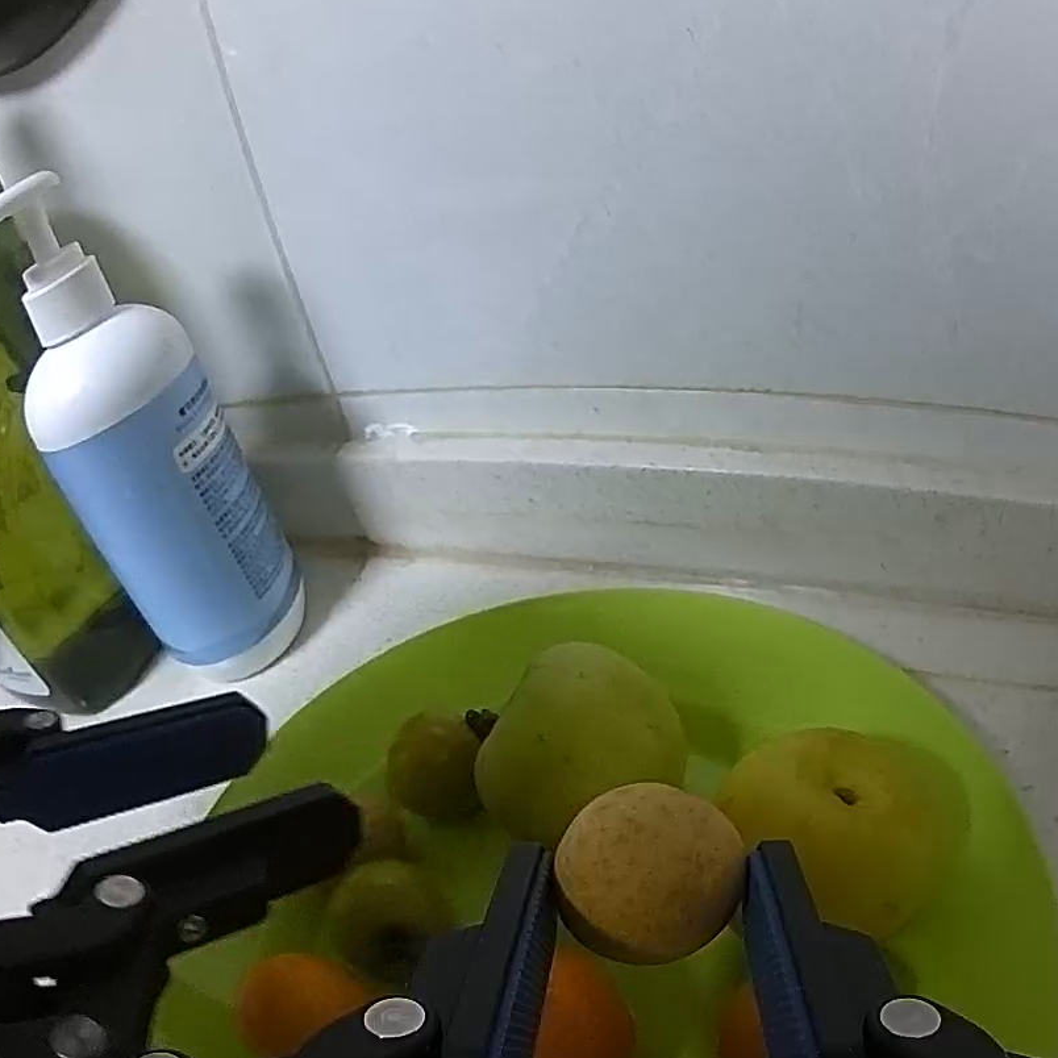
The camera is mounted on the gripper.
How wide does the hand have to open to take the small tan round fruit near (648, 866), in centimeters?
Approximately 2.7 cm
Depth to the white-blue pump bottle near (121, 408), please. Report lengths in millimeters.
Approximately 189 mm
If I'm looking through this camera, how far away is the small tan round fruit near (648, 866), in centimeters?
Approximately 11.0 cm
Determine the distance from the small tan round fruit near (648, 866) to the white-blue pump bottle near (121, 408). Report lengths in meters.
Approximately 0.196 m
